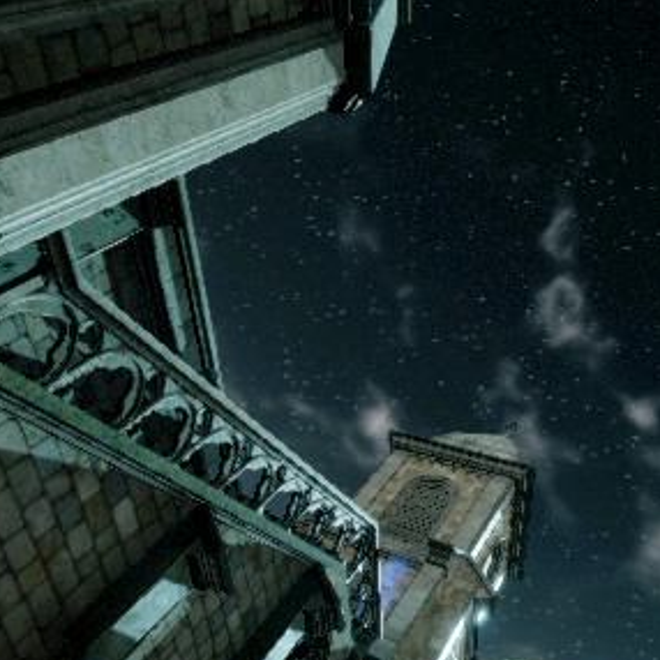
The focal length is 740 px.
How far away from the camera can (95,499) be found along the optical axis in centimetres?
792

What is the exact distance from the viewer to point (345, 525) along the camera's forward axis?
13407 mm

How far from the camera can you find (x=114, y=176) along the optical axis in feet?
21.0

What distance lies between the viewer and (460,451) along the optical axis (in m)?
27.8

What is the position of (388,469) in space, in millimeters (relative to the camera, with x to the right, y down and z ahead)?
(2247, 5504, 27756)

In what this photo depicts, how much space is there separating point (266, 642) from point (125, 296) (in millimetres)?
5831

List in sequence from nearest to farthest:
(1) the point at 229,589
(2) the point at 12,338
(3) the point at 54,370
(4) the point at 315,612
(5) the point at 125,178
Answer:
(5) the point at 125,178 < (3) the point at 54,370 < (1) the point at 229,589 < (2) the point at 12,338 < (4) the point at 315,612

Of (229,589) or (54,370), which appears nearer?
(54,370)

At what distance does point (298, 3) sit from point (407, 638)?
1661 cm

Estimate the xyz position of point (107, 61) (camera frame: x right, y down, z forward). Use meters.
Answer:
(-1.83, -2.10, 6.56)

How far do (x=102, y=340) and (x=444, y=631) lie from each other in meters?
16.5

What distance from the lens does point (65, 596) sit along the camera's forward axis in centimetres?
769

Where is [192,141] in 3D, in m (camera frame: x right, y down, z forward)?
(-1.25, -1.61, 7.16)

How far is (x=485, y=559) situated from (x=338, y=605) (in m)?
14.6

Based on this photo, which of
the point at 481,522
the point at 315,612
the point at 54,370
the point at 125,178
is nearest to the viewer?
the point at 125,178

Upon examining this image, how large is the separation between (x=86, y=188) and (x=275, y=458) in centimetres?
564

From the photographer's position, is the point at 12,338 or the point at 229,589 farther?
the point at 12,338

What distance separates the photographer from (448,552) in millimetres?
21644

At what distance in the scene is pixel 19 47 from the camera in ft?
19.2

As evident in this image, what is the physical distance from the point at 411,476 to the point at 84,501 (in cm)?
2067

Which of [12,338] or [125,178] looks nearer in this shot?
[125,178]

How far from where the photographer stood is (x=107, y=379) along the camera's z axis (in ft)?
37.0

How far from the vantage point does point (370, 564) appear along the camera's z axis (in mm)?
14746
